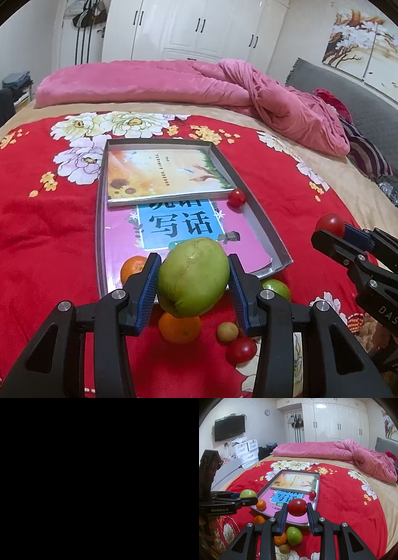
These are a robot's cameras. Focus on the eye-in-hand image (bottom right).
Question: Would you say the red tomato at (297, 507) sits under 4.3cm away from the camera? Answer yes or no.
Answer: no

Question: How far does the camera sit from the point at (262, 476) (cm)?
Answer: 43.9cm

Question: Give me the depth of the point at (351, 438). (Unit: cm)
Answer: 170.7cm

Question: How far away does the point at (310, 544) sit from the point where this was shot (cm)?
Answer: 15.0cm

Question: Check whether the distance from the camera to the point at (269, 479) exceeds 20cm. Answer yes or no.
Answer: yes

